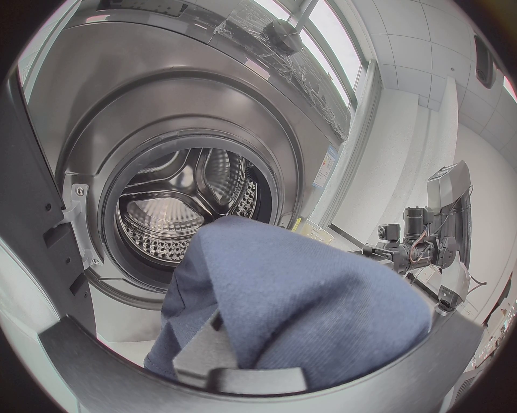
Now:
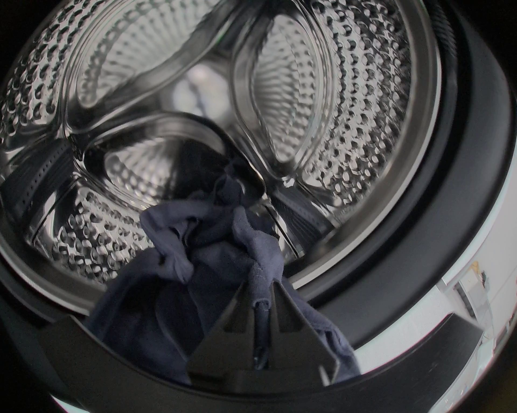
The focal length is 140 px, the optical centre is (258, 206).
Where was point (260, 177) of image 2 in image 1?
[210, 213]
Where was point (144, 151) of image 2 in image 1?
[152, 202]
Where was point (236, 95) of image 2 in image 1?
[196, 179]
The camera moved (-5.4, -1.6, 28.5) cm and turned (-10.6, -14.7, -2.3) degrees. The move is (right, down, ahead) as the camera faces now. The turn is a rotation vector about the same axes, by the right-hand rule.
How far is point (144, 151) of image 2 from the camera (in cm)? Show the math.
Same point in image 1: (152, 202)
Lens distortion: too large to triangulate
Depth: about 18.1 cm
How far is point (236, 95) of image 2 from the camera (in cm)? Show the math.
Same point in image 1: (196, 179)
Lens distortion: too large to triangulate
Depth: about 17.1 cm
